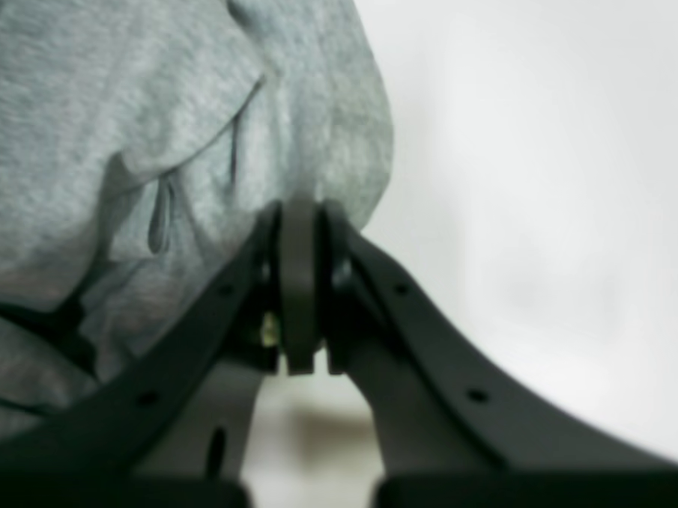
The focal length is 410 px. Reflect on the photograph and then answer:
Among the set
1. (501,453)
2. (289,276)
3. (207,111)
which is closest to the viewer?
(501,453)

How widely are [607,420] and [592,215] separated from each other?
88 millimetres

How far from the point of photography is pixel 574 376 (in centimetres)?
18.1

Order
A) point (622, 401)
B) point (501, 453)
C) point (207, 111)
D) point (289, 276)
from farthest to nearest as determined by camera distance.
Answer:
1. point (622, 401)
2. point (207, 111)
3. point (289, 276)
4. point (501, 453)

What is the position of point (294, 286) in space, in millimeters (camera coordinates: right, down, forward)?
(-10, 7, 92)

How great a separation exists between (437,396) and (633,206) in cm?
17.8

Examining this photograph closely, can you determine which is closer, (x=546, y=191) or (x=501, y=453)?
(x=501, y=453)

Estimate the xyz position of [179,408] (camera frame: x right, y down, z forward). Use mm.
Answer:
(-23, 22, 57)

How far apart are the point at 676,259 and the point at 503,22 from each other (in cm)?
13.4

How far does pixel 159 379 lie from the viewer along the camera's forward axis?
0.062 m

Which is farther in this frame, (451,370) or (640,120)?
(640,120)

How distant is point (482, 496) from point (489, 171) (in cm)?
17.3

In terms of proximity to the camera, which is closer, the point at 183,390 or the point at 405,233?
the point at 183,390

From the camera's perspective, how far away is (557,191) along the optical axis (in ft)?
0.626

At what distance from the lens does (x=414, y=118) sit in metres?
0.193

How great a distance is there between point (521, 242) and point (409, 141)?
0.222ft

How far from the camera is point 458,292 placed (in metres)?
0.185

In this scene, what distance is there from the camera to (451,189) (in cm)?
19.1

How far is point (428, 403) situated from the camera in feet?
0.208

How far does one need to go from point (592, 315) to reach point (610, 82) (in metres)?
0.109

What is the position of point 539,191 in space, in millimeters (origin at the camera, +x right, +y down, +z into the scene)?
(90, -28, 191)

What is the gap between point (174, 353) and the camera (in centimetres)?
6.7

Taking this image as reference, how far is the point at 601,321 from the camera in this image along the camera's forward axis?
0.603 ft
